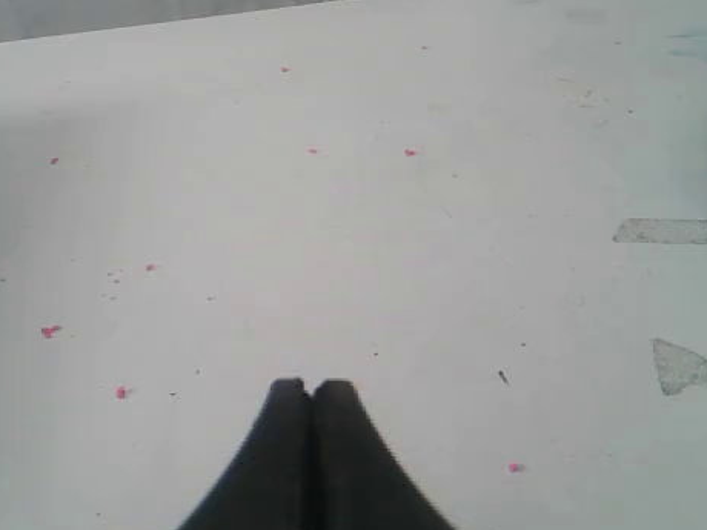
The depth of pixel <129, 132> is fifty-one centimetres.
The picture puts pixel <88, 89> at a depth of fifty-seven centimetres.
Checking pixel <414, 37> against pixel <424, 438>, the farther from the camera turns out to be pixel <414, 37>.
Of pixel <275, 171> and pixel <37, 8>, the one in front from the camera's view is pixel <275, 171>.
